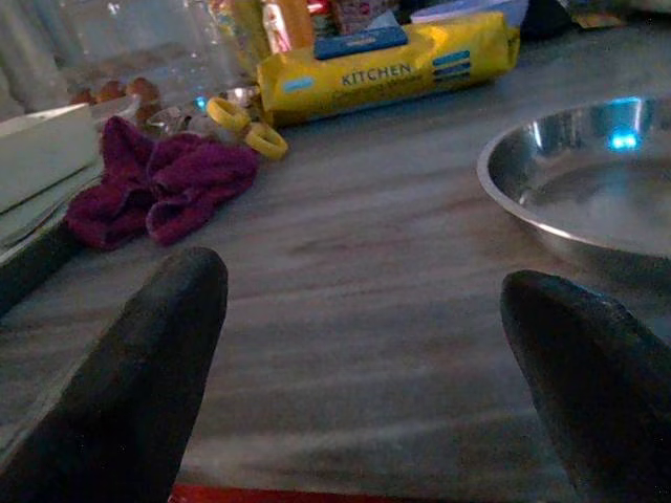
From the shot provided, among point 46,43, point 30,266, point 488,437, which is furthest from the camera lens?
point 46,43

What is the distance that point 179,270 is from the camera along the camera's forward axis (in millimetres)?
83

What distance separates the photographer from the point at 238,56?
0.648 meters

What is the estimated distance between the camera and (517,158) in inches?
8.19

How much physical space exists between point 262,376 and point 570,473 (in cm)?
10.3

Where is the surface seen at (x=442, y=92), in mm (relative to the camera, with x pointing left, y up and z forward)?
(-100, 149, 396)

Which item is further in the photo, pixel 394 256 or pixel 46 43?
pixel 46 43

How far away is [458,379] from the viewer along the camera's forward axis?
0.133 meters

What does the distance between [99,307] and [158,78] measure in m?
0.593

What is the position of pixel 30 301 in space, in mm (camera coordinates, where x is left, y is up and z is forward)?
(167, -27, 232)

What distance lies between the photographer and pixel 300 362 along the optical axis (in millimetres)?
153

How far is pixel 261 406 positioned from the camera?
14.1 centimetres

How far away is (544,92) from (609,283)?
0.820ft

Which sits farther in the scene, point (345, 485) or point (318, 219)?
point (318, 219)

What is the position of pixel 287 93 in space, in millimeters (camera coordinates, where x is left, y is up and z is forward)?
(45, 146, 392)

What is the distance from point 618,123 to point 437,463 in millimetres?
191

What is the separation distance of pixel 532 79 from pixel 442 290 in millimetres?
307

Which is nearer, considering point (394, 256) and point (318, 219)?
point (394, 256)

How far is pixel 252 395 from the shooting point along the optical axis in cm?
14.5

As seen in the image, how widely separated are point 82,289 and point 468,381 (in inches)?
8.15

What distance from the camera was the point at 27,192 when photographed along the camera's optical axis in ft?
1.041

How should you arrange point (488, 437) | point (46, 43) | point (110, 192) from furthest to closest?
1. point (46, 43)
2. point (110, 192)
3. point (488, 437)

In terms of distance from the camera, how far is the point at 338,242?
0.708 feet
